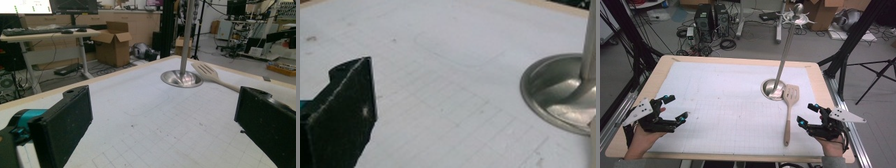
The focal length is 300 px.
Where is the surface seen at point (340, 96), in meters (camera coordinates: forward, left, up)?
(0.076, 0.027, -0.003)

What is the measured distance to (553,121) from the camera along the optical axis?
11.70 inches

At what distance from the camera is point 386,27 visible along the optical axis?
1.717 ft

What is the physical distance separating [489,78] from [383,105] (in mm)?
133

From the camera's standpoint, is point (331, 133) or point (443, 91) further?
point (443, 91)

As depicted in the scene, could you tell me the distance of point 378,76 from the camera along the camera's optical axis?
40.1 cm

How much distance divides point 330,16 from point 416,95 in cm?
34.3

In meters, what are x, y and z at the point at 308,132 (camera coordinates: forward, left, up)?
(0.063, 0.029, -0.010)

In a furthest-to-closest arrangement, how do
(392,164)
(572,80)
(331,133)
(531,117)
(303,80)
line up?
(303,80)
(572,80)
(531,117)
(392,164)
(331,133)

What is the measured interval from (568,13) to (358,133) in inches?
19.36

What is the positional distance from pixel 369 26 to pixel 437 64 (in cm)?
19.9

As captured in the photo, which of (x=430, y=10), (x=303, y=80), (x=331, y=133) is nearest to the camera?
(x=331, y=133)

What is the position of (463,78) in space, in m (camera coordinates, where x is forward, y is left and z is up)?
(0.377, -0.020, 0.008)

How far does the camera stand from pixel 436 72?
0.393 meters

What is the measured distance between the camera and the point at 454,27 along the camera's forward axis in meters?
0.495

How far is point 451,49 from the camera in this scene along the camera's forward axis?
437 mm

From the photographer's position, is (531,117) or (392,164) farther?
(531,117)

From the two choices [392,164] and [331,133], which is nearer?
[331,133]

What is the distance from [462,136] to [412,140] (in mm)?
50

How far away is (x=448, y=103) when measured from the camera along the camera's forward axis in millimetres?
340

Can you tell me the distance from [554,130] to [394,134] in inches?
6.33

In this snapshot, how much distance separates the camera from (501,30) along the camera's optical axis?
47.0 centimetres

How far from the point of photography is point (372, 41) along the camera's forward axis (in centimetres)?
48.6
